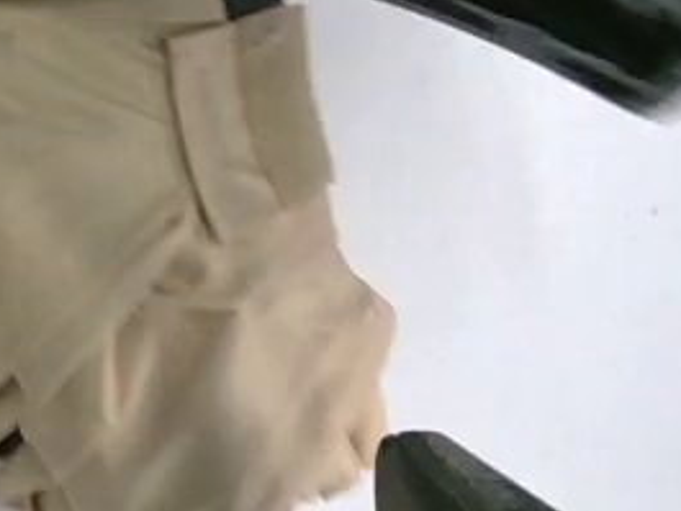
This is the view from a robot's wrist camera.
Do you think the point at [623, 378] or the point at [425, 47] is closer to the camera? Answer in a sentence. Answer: The point at [425, 47] is closer.
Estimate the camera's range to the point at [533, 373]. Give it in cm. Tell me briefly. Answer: Around 34.0 cm.
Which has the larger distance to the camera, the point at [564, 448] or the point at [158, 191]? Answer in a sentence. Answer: The point at [564, 448], it's more distant.
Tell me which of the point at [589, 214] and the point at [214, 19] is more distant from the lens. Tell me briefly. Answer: the point at [589, 214]
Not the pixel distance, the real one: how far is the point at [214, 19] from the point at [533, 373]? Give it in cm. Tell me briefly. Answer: 20.7 cm or so.
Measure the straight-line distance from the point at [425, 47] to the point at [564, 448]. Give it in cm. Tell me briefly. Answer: About 14.5 cm, straight-line.
